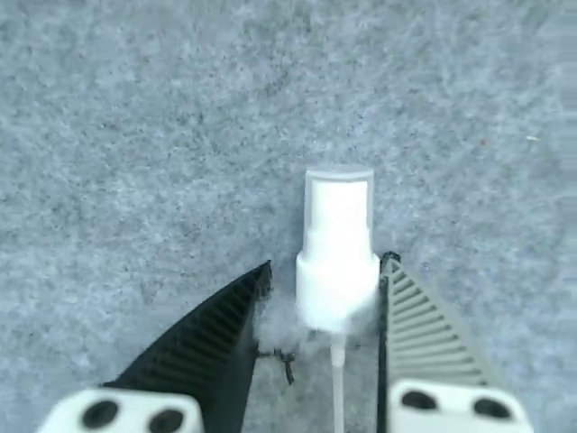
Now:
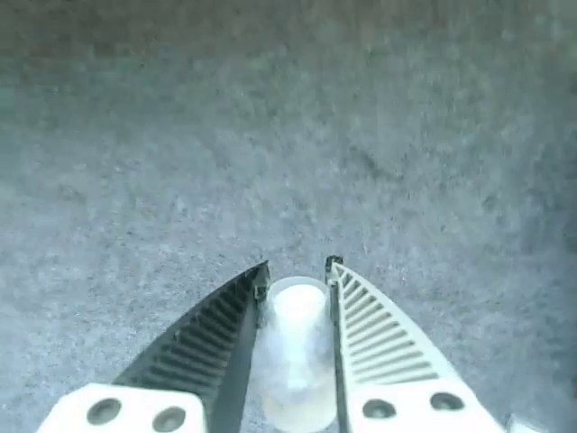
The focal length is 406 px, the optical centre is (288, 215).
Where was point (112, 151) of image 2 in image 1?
out of view
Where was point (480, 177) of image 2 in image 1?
out of view
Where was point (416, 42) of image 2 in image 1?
out of view
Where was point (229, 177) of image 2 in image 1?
out of view
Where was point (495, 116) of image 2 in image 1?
out of view
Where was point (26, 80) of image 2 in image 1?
out of view
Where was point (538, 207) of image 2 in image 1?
out of view
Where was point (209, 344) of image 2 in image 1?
on the gripper
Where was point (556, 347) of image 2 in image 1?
out of view
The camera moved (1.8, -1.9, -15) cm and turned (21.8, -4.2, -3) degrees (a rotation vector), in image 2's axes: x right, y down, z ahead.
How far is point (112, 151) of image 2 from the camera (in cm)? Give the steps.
Same point in image 1: out of view, so can't triangulate
Depth: about 27.7 cm
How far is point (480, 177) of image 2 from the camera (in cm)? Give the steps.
Same point in image 1: out of view, so can't triangulate
Depth: about 23.1 cm
